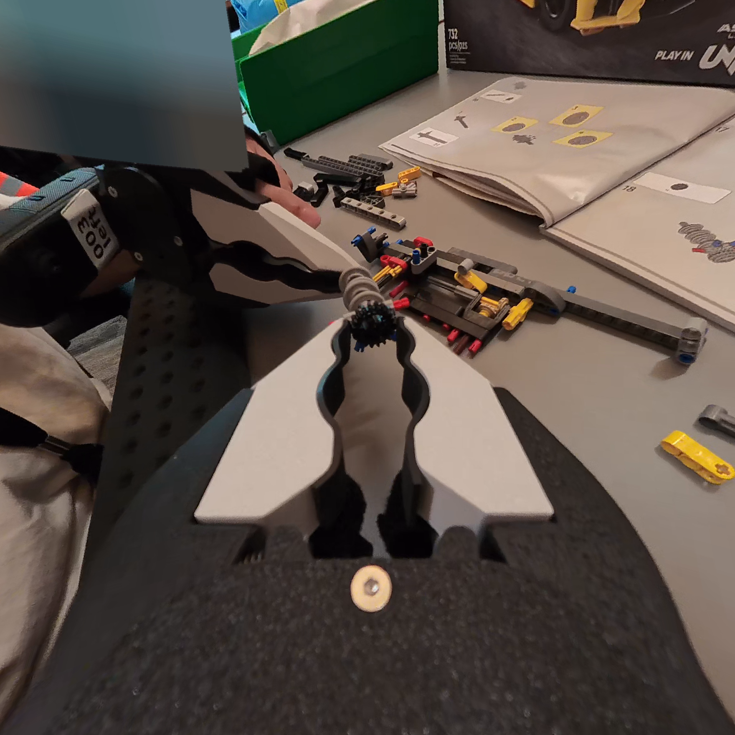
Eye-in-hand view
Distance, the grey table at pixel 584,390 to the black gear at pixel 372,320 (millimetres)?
118 millimetres
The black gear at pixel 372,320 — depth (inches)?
5.6 inches
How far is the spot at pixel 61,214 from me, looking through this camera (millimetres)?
174 millimetres
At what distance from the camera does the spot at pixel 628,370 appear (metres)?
0.170 metres
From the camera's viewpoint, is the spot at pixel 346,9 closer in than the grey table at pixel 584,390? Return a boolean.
False
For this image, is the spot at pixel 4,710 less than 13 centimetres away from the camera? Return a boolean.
False
